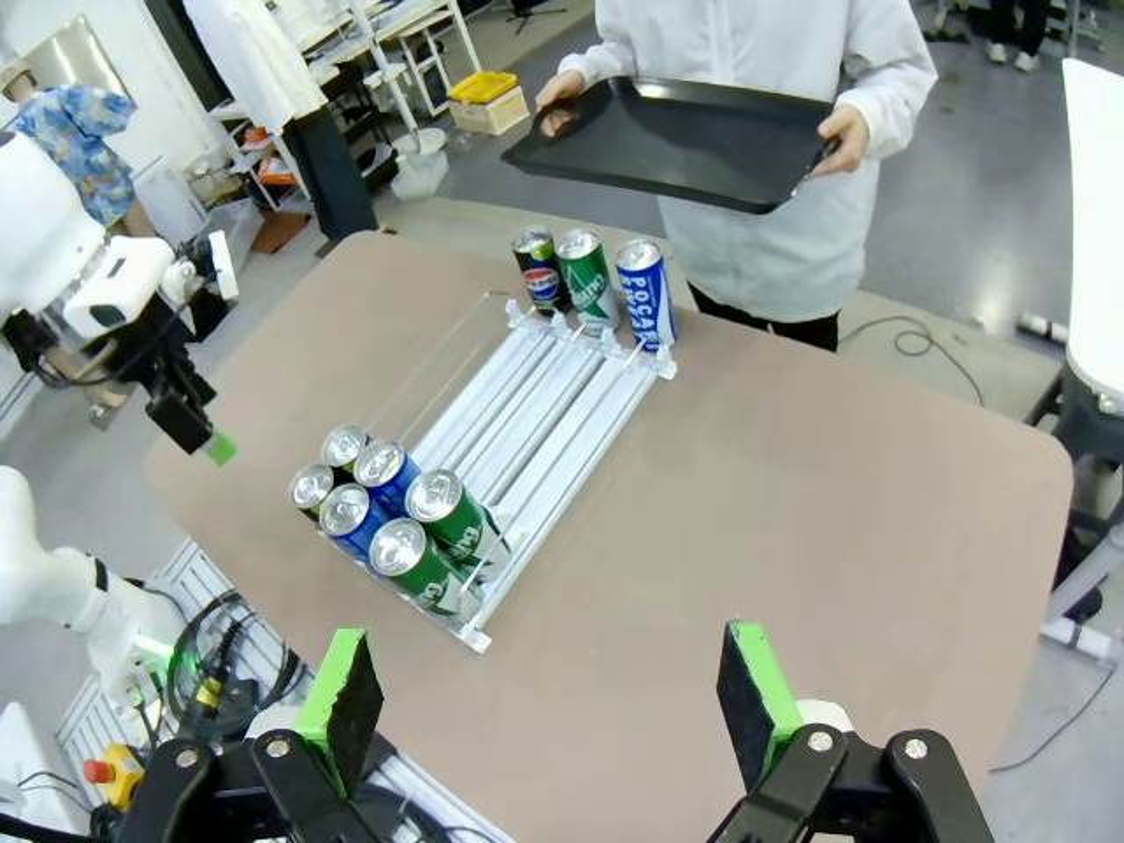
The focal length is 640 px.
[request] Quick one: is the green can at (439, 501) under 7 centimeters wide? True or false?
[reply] True
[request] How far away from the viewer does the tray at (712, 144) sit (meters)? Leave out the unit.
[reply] 0.624
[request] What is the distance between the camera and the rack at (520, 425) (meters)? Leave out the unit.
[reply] 0.721
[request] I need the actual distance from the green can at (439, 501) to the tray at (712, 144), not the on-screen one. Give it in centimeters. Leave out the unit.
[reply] 46.4
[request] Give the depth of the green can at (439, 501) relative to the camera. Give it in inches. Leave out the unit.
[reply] 20.5
